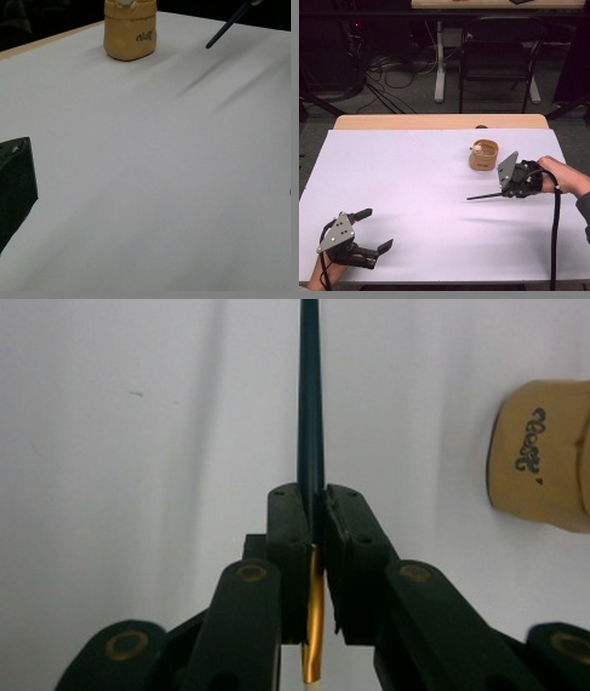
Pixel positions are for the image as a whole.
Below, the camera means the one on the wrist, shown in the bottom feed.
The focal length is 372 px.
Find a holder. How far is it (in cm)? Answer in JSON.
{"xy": [577, 459], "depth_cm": 16.2}
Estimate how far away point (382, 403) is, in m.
0.204
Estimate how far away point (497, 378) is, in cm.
21.7
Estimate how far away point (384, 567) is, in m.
0.073
